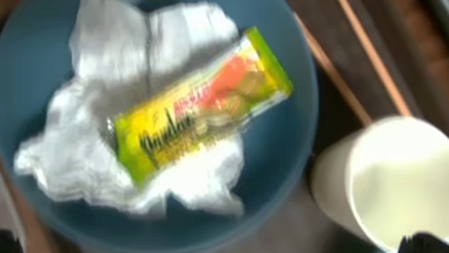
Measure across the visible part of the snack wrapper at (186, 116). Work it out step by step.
Physical span ≈ 12.6 cm
Opposite edges: (121, 160), (276, 58)
Span in pixels = √((276 − 121)² + (160 − 58)²) = 186 px
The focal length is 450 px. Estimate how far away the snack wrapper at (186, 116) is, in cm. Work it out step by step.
Distance from the camera = focal length × physical span ÷ span in pixels = 450 × 12.6 ÷ 186 = 30.5 cm
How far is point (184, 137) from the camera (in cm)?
28.5
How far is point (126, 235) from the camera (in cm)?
26.9
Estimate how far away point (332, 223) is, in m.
0.328
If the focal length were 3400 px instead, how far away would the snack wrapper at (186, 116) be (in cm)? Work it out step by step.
Distance from the camera = focal length × physical span ÷ span in pixels = 3400 × 12.6 ÷ 186 = 230.3 cm
